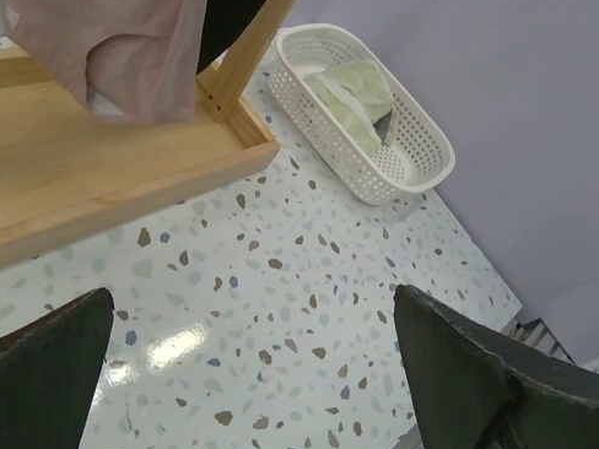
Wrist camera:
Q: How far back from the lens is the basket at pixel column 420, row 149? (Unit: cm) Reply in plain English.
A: From the viewpoint of this photo, the basket at pixel column 420, row 149 is 90.5 cm away.
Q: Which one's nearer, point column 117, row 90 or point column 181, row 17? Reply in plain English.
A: Out of point column 117, row 90 and point column 181, row 17, closest to the camera is point column 181, row 17.
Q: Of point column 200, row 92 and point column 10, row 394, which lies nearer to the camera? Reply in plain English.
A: Between point column 200, row 92 and point column 10, row 394, the one closer to the camera is point column 10, row 394.
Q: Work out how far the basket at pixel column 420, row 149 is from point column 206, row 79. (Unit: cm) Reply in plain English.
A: The distance of the basket at pixel column 420, row 149 from point column 206, row 79 is about 42.2 cm.
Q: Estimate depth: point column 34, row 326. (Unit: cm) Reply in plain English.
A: The depth of point column 34, row 326 is 10.6 cm.
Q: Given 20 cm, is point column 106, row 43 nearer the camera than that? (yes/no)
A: no
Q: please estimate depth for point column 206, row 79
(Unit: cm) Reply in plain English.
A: The z-distance from the camera to point column 206, row 79 is 70.7 cm.
